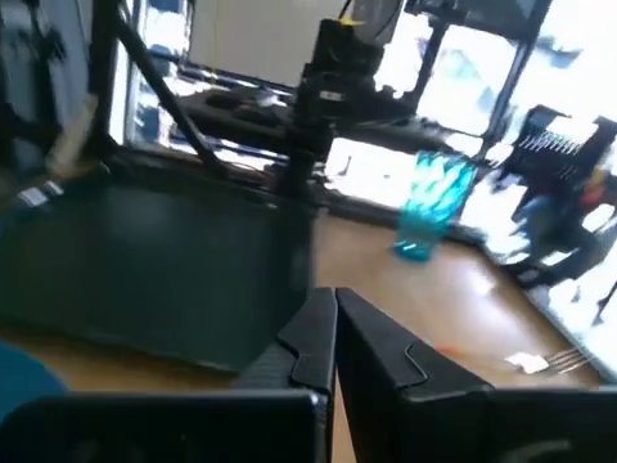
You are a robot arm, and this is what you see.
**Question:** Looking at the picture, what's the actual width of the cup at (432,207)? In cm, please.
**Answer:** To grasp the cup at (432,207), the gripper must open about 7.6 cm.

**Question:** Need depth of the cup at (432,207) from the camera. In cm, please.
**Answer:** Relative to the camera, the cup at (432,207) sits at a depth of 62.5 cm.

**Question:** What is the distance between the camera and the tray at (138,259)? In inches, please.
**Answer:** From the lens, the tray at (138,259) is about 18.0 in away.

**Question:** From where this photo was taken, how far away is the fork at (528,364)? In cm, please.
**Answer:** The fork at (528,364) is at a depth of 45.9 cm.

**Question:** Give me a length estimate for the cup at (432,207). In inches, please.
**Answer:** Tip to tip, the cup at (432,207) measures about 6.7 in.

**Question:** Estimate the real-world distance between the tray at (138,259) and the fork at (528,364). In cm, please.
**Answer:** Measured in 3D, the distance from the tray at (138,259) to the fork at (528,364) is 44.6 cm.

